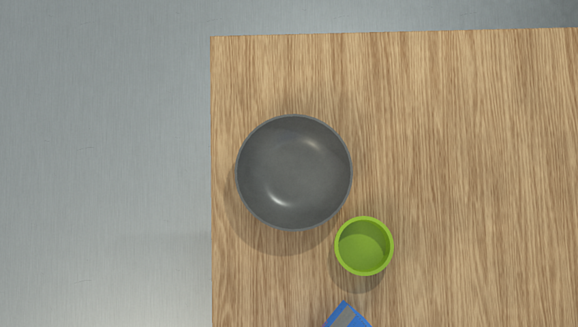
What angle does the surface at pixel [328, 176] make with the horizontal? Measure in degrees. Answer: About 31 degrees
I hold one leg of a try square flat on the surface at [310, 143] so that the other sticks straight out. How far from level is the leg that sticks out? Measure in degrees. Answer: About 57 degrees
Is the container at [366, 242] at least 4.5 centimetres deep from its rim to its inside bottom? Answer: Nope
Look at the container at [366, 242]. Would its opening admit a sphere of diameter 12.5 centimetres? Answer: Nope
